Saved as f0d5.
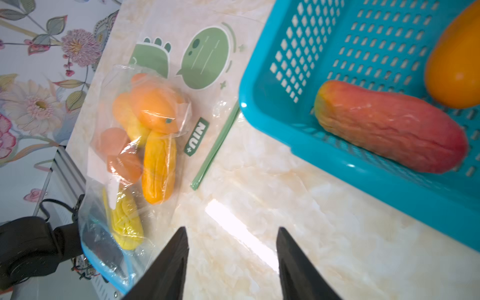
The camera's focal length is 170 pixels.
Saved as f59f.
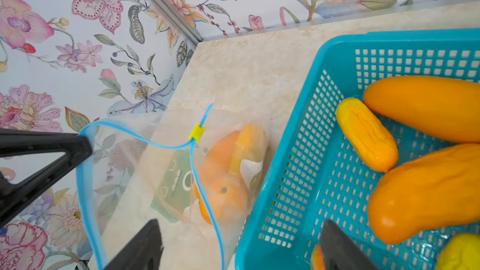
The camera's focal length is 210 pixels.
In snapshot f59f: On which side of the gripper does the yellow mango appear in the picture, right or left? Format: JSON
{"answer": "right"}
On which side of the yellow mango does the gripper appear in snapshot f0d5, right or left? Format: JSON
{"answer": "right"}
